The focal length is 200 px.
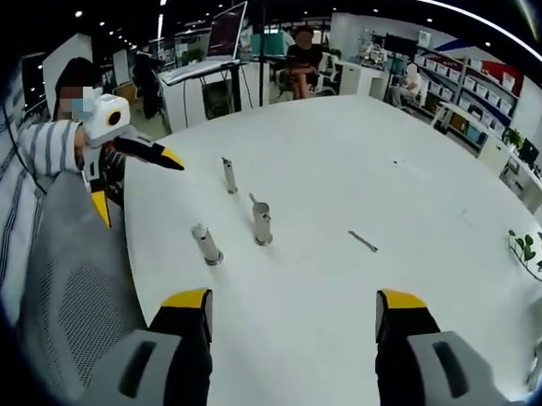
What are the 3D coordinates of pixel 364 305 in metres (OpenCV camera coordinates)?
(0.113, 0.127, 0.199)

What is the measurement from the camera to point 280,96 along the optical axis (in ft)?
7.75

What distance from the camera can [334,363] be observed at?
0.15m

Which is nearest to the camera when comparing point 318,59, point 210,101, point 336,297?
point 336,297

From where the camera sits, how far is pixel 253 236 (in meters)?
0.28

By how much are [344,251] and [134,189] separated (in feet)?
1.41

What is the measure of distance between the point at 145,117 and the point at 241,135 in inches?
142.52

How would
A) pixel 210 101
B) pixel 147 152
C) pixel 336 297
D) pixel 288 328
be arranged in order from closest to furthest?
pixel 288 328 → pixel 336 297 → pixel 147 152 → pixel 210 101

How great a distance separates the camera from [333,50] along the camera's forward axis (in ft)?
9.94

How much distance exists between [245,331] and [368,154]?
1.501 ft

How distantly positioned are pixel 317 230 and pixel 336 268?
0.217ft

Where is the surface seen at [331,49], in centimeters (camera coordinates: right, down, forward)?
(118.7, -319.8, 304.3)

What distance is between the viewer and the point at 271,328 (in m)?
0.19

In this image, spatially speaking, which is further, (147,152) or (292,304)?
(147,152)

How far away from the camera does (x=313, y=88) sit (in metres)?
2.14

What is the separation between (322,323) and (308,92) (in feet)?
7.84

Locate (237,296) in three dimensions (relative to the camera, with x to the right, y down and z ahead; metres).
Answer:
(-0.042, 0.112, 0.217)

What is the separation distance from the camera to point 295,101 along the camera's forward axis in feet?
2.33

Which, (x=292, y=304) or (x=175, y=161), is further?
(x=175, y=161)

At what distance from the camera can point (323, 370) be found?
0.490ft

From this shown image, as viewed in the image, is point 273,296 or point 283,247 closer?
point 273,296

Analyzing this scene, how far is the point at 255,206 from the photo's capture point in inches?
9.08

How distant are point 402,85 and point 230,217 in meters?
4.32
